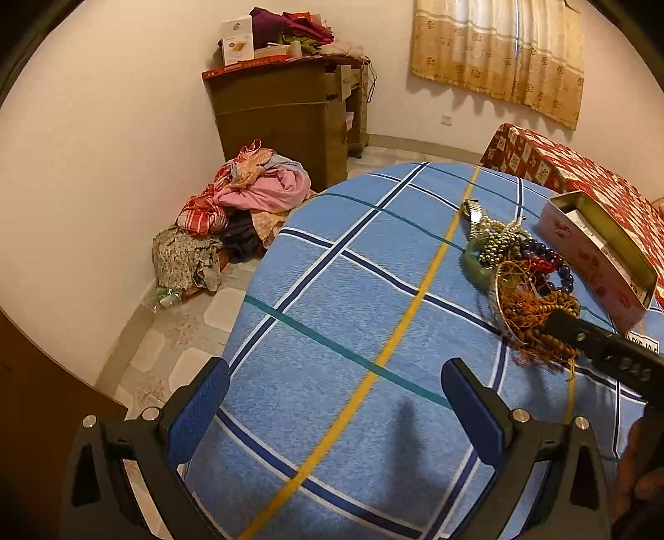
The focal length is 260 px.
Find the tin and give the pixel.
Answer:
[598, 254]

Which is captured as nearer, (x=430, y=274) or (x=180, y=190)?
(x=430, y=274)

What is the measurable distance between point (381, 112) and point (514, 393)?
7.276 feet

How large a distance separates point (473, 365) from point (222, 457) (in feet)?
0.54

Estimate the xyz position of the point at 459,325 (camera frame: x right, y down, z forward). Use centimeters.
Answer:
(9.1, 2.8, 17.0)

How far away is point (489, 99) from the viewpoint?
4.338ft

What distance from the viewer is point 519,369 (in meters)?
0.14

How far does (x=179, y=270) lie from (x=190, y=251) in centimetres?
8.7

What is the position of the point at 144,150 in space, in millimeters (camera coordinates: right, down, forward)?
(-712, -509, 650)

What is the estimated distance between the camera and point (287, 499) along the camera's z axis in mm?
96

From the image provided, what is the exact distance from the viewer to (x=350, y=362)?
0.15 meters

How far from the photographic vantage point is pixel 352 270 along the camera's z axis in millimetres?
200

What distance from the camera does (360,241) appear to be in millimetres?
223

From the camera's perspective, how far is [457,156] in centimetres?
179.4

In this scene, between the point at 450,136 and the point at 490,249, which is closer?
the point at 490,249

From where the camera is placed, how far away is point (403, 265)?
207mm

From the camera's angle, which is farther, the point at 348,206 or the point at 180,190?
the point at 180,190

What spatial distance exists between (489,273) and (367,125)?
7.076 feet

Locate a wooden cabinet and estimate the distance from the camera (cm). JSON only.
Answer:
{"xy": [291, 112], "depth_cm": 89.7}
